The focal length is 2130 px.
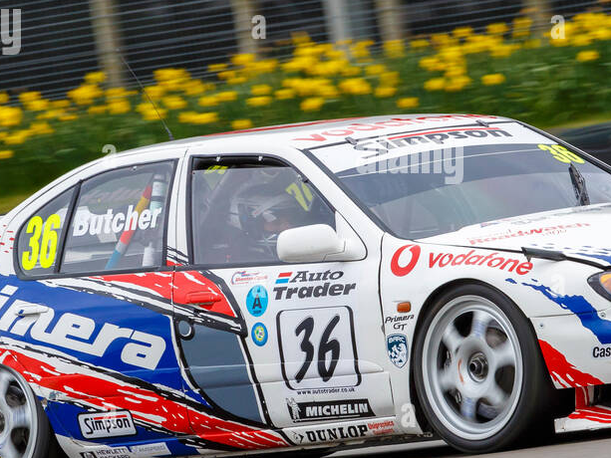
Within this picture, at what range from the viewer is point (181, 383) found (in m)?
9.52

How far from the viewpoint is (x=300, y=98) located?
1578 centimetres

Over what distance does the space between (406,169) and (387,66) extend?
20.3 ft

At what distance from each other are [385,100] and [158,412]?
628 centimetres

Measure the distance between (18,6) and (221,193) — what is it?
7.24m

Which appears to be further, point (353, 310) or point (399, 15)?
point (399, 15)

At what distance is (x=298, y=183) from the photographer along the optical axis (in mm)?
9621

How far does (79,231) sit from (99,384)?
82cm

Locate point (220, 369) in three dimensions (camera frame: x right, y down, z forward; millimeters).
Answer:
(-372, 621, 9405)

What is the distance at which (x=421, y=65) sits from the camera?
1556 cm

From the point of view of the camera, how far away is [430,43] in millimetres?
15685

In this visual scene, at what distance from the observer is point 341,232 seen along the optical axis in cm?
926

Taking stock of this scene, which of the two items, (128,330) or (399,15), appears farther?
(399,15)

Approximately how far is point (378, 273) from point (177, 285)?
3.50ft

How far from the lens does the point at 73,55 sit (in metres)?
16.5

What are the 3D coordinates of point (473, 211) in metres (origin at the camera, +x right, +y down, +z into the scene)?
(0.74, -0.08, 9.29)

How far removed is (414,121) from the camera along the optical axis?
33.1 feet

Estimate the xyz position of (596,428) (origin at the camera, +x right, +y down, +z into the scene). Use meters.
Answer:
(1.17, 0.80, 8.51)

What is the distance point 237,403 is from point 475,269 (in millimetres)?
1373

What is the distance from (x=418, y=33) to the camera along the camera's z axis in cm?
1579

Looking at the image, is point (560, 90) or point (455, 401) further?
point (560, 90)
